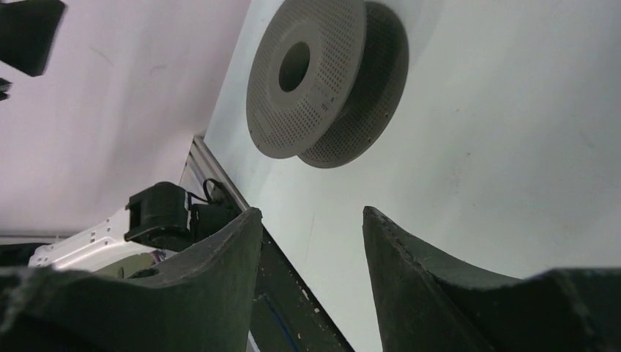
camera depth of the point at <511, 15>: 23cm
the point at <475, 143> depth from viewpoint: 24cm
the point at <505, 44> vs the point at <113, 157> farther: the point at <113, 157>
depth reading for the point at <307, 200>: 38cm
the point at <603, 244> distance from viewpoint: 18cm
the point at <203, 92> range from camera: 70cm
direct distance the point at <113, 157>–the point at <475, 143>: 70cm
